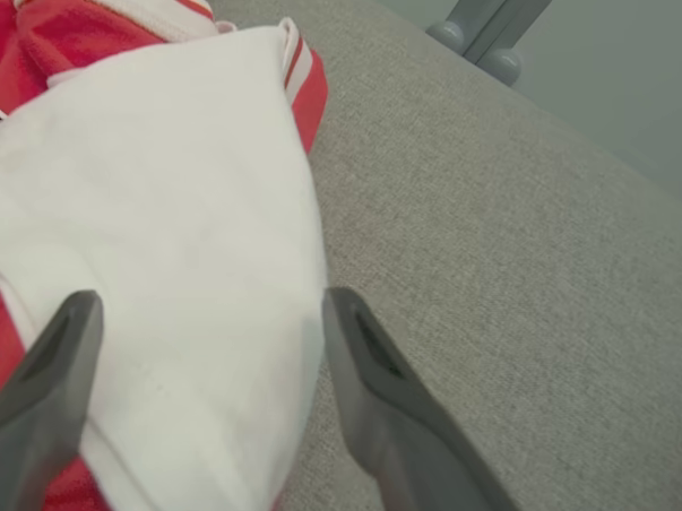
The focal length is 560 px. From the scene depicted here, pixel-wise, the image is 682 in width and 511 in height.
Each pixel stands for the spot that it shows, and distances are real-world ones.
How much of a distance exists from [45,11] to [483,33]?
514mm

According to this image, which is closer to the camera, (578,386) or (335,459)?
(335,459)

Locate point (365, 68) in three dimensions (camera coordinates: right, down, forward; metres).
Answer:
(0.010, -0.080, 0.249)

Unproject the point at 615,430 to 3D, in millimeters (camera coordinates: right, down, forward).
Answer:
(79, 52, 190)

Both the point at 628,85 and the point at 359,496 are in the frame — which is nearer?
the point at 359,496

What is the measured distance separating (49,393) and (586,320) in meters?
0.184

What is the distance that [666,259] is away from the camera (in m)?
0.249

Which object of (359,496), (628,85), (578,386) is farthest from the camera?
(628,85)

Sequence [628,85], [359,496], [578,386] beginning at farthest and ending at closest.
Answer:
[628,85], [578,386], [359,496]

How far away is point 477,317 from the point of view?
19.3 centimetres

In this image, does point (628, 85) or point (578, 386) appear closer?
point (578, 386)

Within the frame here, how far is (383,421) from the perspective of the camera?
0.084m

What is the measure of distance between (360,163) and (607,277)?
97mm

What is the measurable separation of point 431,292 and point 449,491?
0.392 feet

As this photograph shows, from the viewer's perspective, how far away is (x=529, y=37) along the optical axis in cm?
58.6

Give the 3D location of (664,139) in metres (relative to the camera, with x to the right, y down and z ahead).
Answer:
(0.283, -0.104, 0.585)

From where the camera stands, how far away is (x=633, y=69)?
565mm

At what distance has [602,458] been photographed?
0.182 metres

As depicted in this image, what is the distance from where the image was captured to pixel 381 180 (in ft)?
0.694

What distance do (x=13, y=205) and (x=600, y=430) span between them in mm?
177

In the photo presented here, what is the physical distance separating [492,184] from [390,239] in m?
0.060

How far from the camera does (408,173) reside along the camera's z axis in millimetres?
220

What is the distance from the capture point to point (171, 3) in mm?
168
